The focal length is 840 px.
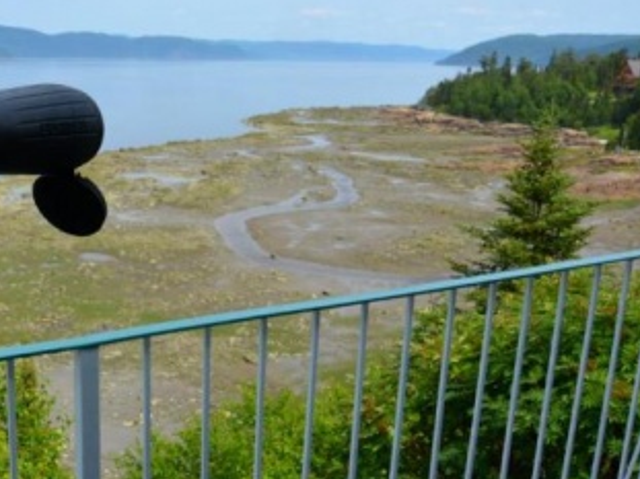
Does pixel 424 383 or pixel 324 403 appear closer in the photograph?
pixel 424 383

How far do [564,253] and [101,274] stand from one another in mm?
11767

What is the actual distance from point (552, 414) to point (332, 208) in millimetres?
28236

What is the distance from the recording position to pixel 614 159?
54995 millimetres

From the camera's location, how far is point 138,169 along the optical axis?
37618 millimetres

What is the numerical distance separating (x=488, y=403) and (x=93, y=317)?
15.0 m

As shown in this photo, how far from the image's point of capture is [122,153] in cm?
4237

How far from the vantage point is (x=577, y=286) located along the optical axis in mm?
6370

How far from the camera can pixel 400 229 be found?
29.7 metres

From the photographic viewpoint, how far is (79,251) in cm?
2345

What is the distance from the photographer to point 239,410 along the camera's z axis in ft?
38.7

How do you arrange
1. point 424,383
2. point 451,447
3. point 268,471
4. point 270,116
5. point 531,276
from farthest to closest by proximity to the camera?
1. point 270,116
2. point 268,471
3. point 424,383
4. point 451,447
5. point 531,276

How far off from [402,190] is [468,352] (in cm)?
3249

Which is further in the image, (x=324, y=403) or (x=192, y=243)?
(x=192, y=243)

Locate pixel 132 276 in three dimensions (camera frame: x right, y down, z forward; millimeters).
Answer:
(-4936, 974, 21680)

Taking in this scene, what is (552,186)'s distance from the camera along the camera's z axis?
589 inches

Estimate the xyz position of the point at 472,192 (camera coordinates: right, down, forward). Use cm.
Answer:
(651, -206, 3852)

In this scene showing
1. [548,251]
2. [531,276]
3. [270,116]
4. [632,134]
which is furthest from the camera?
[270,116]

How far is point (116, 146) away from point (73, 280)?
27452 mm

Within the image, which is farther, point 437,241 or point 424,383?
point 437,241

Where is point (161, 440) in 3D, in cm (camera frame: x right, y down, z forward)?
(-219, 280, 1140)

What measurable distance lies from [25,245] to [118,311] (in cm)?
591

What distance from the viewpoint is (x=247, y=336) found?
18554 millimetres
